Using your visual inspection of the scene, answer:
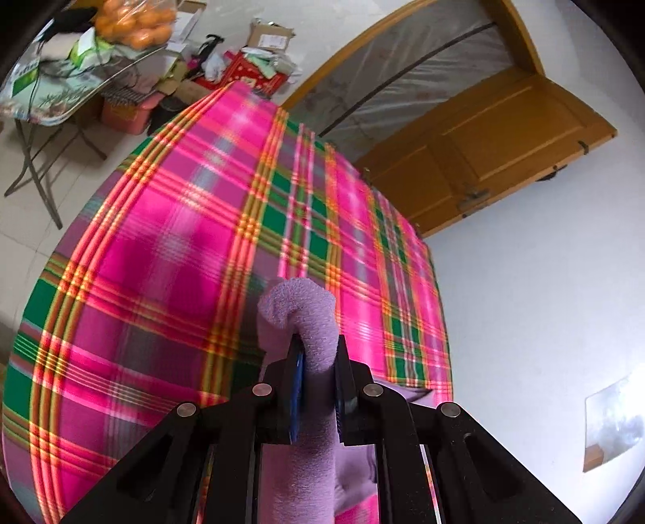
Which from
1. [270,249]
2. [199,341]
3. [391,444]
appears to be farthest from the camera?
[270,249]

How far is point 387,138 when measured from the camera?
1.733 m

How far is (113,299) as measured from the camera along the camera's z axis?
5.80 inches

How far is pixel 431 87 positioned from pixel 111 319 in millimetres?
2057

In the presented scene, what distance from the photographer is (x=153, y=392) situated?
14.6 centimetres

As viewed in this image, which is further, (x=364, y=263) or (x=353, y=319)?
(x=364, y=263)

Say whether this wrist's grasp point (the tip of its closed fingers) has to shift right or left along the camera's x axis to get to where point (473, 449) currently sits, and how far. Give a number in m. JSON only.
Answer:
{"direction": "right", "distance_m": 0.046}

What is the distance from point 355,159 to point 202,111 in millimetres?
1887

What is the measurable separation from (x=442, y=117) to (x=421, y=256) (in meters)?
1.368

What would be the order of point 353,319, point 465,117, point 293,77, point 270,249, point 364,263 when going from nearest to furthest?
point 270,249, point 353,319, point 364,263, point 293,77, point 465,117

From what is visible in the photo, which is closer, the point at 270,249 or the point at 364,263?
the point at 270,249

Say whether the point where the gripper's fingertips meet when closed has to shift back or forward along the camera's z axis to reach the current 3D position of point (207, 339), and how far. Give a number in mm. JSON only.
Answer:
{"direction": "forward", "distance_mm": 67}

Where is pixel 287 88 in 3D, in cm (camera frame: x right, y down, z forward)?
(-19.5, -107.9, 112.4)

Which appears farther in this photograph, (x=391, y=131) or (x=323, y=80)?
(x=391, y=131)

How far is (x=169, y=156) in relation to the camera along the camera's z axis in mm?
225

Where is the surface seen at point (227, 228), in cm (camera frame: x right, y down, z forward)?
(-10.3, -5.3, 25.7)

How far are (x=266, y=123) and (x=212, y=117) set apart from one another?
0.120m

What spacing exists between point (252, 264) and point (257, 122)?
28.6 centimetres

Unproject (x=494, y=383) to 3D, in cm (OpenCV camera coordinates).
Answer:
(79.5, 49.2, 86.4)

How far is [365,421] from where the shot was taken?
0.238ft

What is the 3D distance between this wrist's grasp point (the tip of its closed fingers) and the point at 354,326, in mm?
224

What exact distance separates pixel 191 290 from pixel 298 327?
140mm

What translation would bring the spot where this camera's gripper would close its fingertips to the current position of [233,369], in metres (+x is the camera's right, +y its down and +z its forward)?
(-0.079, 0.049, 0.073)

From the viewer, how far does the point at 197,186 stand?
0.243 metres

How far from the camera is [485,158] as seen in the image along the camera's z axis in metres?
0.985

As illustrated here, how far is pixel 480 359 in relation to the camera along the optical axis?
959 millimetres

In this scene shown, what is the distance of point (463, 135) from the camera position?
44.98 inches
